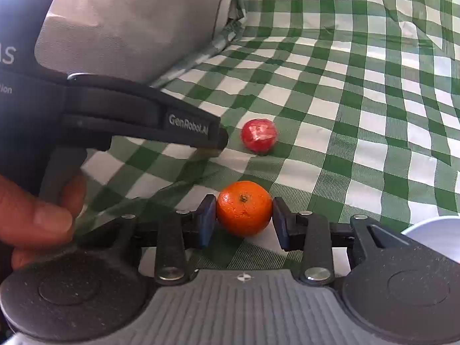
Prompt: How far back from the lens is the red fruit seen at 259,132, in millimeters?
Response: I'd say 226 millimeters.

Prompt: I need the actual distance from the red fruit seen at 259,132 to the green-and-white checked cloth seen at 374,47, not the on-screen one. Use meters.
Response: Roughly 0.291 meters in a straight line.

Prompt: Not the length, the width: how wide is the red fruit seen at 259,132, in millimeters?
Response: That'd be about 33 millimeters.

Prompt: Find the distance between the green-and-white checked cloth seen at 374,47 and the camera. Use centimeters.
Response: Roughly 36.0 centimeters from the viewpoint.

